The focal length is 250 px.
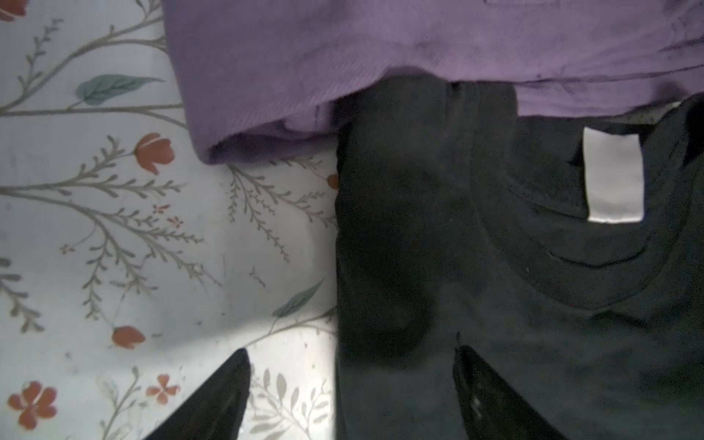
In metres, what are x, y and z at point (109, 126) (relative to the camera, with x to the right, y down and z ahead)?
(-0.102, -0.037, 0.103)

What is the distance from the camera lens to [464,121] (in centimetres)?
10.0

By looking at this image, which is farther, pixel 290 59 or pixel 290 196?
pixel 290 196

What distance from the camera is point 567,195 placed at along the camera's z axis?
0.12m

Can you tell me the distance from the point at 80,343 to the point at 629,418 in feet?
0.91

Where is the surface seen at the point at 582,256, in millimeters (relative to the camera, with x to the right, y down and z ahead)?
(119, 18, 128)

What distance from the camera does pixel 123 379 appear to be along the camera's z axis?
0.10 meters

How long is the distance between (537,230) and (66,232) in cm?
20.9

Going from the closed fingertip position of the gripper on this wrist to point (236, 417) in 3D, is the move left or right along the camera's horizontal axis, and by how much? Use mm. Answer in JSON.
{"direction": "left", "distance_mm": 38}

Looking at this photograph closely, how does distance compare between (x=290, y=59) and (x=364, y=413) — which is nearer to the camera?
(x=290, y=59)

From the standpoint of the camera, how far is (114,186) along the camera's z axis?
104mm

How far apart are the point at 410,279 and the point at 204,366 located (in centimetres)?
10.0

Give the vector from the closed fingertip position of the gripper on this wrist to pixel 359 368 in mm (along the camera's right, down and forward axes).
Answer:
(4, 10, 14)

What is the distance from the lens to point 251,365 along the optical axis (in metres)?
0.12

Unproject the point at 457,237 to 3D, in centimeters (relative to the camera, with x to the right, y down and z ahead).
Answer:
(4.6, 0.7, 10.8)

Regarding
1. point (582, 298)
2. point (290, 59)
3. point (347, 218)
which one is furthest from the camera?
point (582, 298)

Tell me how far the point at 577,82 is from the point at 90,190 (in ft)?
0.78

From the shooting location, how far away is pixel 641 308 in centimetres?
14.2

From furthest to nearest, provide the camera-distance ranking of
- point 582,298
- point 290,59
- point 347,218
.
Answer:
point 582,298, point 347,218, point 290,59

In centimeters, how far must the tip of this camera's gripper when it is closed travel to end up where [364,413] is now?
3.4

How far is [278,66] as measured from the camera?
3.26 inches

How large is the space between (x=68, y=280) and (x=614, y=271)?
0.858 feet

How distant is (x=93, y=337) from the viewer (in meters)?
0.10

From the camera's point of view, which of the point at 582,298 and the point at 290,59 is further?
the point at 582,298

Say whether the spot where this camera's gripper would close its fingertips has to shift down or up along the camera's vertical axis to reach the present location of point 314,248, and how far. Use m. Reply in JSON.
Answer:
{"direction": "up", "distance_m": 0.038}

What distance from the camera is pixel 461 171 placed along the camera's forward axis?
106mm

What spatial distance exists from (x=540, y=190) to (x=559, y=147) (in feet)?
0.09
